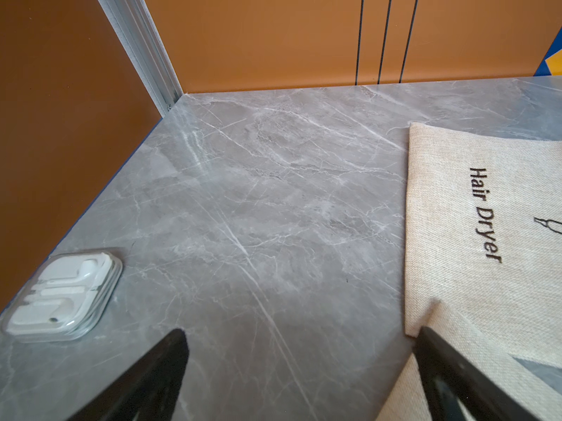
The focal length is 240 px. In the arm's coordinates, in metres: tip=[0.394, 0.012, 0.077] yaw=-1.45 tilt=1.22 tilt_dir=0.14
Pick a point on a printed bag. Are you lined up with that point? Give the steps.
Printed bag: at (519, 236)
Where the gripper would land if it went straight down: (309, 373)
Error right in the picture ≈ 0.164 m
Error up in the picture ≈ 0.078 m
Picture right, in the arm's axes = (cos(yaw), sin(yaw)) = (cos(-1.45), sin(-1.45)) = (0.121, -0.993)
Picture up, in the arm's axes = (-sin(yaw), cos(yaw)) = (0.993, 0.121)
Move = error right × picture right + error up × picture up = 0.164 × (0.121, -0.993) + 0.078 × (0.993, 0.121) = (0.097, -0.153) m
Target = tip + move = (0.394, 0.012) + (0.097, -0.153) = (0.491, -0.141) m
Distance to move = √(0.097² + (-0.153)²) = 0.181 m
Lined up (within 0.02 m)? 0.181 ≥ 0.02, so no
